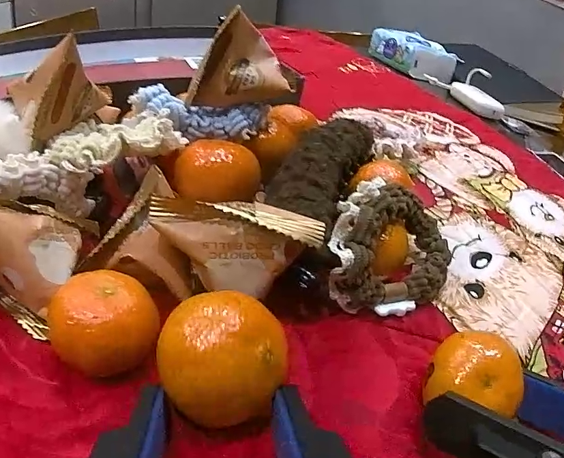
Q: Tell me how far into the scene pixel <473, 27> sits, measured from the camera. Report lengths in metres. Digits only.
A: 0.834
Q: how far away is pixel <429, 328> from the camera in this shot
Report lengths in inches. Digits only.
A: 7.0
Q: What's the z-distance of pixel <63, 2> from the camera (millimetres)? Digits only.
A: 1040
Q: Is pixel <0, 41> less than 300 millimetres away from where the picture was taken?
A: No.
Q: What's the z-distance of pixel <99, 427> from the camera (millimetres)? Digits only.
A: 111
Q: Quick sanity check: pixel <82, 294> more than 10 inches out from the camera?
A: No.
